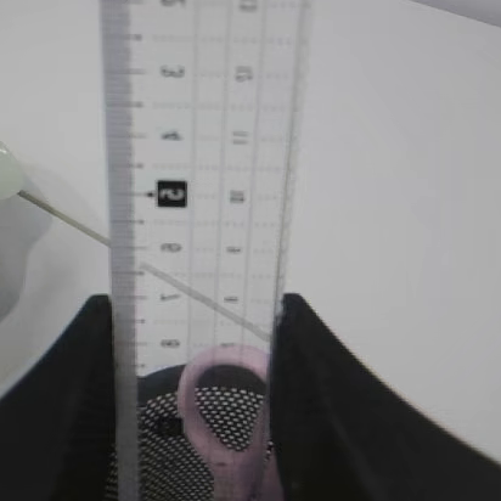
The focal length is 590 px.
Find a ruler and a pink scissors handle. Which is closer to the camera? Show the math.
Ruler: pixel (203, 11), depth ≈ 9.1 cm
Pink scissors handle: pixel (234, 461), depth ≈ 12.4 cm
Comparison: 9.1 < 12.4
Closer: ruler
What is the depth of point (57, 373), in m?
0.088
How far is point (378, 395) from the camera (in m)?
0.081
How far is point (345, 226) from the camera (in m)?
0.379
